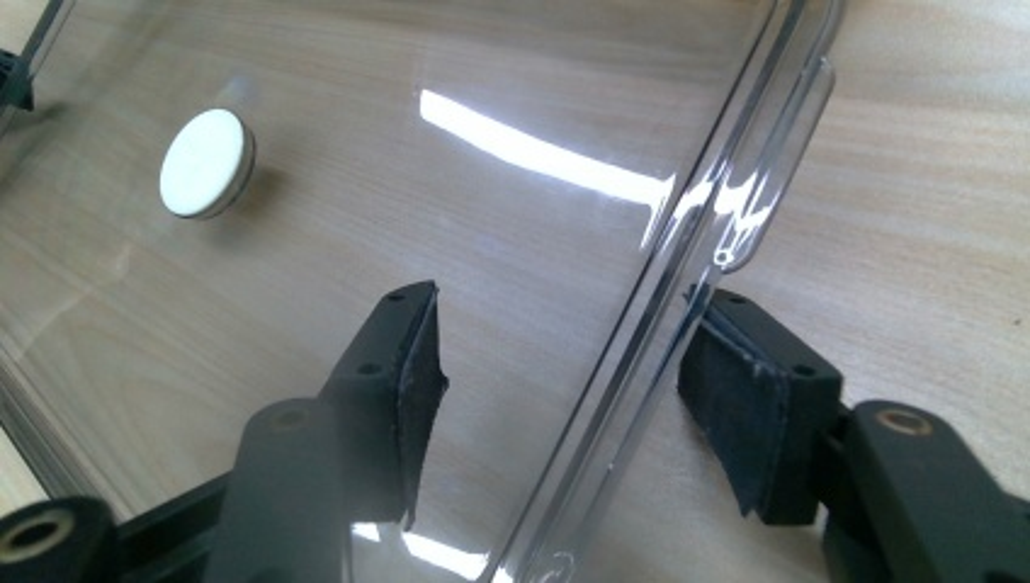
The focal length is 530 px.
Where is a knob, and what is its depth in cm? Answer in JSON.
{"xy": [207, 166], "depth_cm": 16.4}
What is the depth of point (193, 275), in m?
0.173
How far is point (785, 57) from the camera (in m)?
0.132
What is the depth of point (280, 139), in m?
0.184
